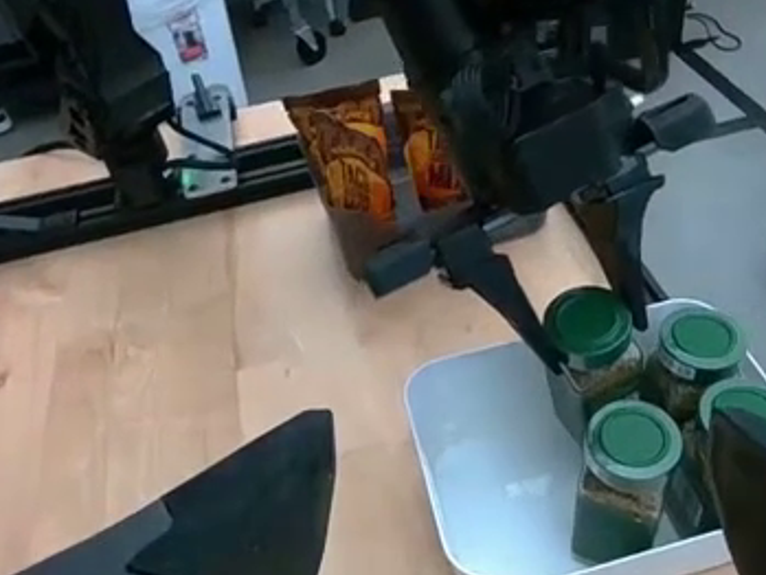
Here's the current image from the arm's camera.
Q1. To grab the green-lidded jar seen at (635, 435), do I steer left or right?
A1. right

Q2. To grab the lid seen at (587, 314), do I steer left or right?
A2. right

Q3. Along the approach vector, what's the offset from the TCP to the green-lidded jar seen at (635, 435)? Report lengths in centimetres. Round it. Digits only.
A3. 20

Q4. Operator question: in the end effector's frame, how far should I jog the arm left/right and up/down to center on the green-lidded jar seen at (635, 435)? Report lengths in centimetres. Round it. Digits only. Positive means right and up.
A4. (8, -11)

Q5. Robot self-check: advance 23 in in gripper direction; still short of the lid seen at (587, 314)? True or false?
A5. false

